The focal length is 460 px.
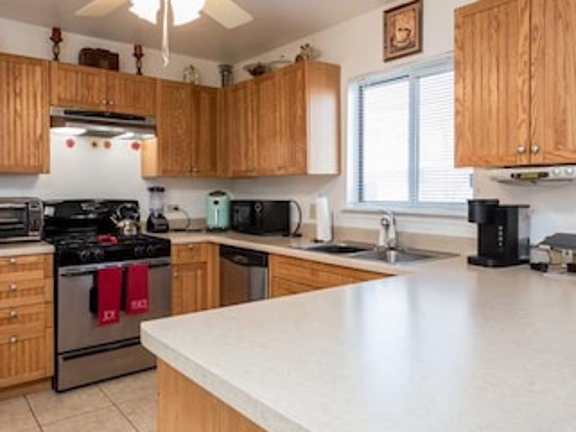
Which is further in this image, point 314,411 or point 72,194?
point 72,194

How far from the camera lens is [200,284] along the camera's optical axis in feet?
11.8

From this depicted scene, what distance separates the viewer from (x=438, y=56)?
2.86 m

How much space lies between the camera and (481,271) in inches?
86.2

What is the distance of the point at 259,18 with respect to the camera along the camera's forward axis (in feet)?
10.8

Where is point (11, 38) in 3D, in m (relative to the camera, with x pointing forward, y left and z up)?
(3.21, 2.04, 1.31)

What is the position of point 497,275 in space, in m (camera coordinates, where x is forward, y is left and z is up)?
(2.11, -0.90, -0.25)

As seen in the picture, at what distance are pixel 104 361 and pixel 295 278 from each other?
1.41m

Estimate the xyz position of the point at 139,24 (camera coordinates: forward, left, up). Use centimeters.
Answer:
(333, 112, 144)

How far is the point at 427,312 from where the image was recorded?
1.42 m

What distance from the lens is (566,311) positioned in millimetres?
1491

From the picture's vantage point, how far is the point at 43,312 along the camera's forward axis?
2855 mm

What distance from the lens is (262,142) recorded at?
3.69 metres

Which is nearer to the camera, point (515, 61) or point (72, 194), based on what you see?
point (515, 61)

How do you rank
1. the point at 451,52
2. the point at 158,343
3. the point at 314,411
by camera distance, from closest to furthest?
the point at 314,411 < the point at 158,343 < the point at 451,52

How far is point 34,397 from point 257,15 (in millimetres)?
2951

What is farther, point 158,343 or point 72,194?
point 72,194

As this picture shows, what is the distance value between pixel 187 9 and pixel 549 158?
167 cm

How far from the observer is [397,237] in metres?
3.12

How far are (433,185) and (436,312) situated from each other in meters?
1.74

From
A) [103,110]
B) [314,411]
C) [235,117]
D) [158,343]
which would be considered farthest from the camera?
[235,117]

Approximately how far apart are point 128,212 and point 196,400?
2890 millimetres

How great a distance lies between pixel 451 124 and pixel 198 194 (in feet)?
7.77
